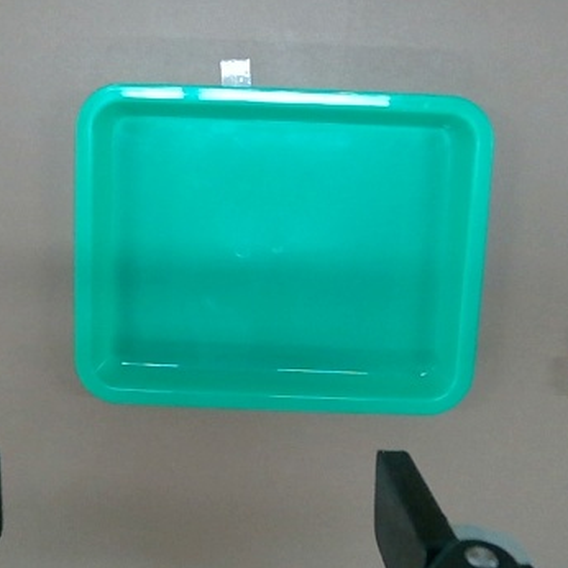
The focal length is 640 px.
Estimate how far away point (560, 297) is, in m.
0.546
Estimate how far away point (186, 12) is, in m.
0.519
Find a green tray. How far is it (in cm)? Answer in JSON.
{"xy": [283, 245], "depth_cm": 54.3}
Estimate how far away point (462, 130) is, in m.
0.511
